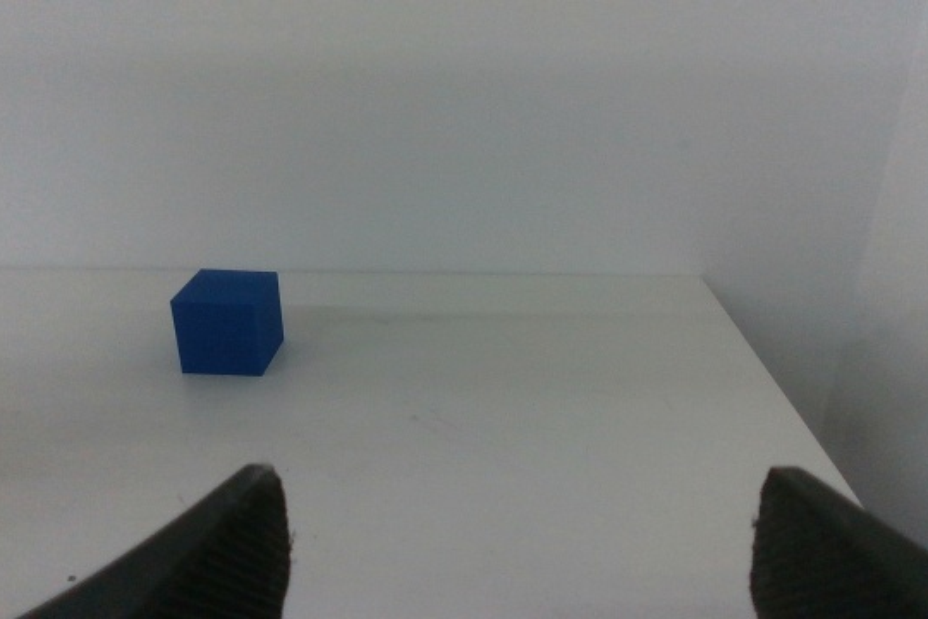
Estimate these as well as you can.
How far does the arm still need to advance before the fingertips are even with the blue cube?
347 mm.

The blue cube sideways from the fingers: how far?
164 mm to the left.

